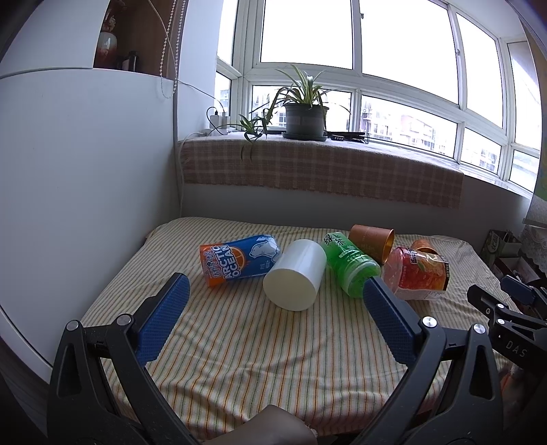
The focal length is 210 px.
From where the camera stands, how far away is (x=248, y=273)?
312 mm

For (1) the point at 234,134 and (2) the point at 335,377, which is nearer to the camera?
(2) the point at 335,377

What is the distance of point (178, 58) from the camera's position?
439 millimetres

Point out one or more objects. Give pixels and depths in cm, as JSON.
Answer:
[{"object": "white cup", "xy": [296, 276], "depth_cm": 24.8}]

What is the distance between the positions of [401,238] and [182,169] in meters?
0.643

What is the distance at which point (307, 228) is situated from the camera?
1.641ft

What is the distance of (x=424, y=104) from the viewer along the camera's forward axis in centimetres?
98.9

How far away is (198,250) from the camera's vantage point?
39.4 centimetres

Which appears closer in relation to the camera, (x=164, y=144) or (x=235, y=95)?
(x=164, y=144)

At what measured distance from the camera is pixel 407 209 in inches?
21.69

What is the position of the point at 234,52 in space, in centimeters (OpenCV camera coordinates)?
(-24.6, -98.9, 97.4)

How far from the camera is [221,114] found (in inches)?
28.33

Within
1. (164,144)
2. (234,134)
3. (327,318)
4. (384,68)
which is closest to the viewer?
(327,318)

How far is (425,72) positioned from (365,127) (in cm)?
70.0

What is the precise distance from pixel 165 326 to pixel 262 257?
242mm

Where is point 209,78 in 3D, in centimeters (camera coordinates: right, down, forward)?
(-25.0, -53.4, 65.8)

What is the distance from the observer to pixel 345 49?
0.950m

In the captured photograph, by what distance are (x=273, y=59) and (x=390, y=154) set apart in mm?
1016
